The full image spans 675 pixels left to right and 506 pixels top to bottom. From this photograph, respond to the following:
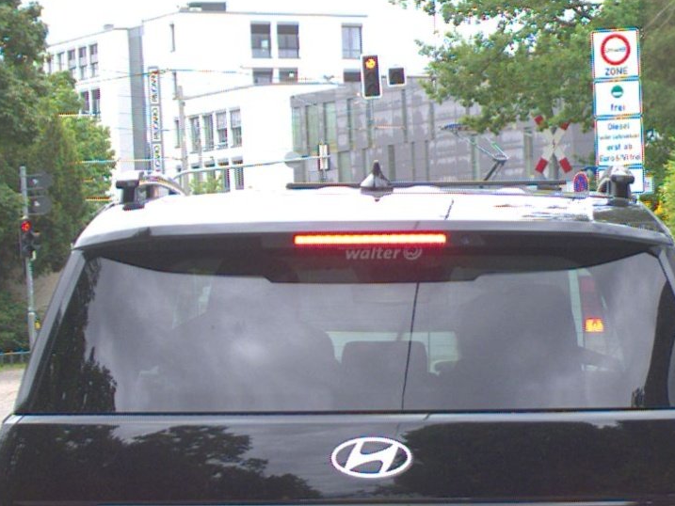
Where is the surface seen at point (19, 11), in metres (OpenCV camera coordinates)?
(-5.90, -4.45, 60.38)

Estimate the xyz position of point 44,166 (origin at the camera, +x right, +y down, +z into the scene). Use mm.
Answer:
(-6576, -1929, 72891)

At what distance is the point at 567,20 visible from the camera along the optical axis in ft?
208

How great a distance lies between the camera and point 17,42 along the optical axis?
6043cm

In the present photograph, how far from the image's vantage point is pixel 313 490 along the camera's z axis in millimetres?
6648

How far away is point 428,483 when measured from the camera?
6.53 meters

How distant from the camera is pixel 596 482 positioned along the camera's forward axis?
6610 millimetres

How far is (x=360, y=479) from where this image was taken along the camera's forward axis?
6498mm

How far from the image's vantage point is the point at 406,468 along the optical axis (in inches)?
257

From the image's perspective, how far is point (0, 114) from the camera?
60.7m

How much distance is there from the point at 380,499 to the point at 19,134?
179 feet

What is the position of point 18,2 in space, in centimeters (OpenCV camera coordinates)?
(-597, -466, 6082)

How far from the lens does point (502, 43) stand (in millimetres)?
68637
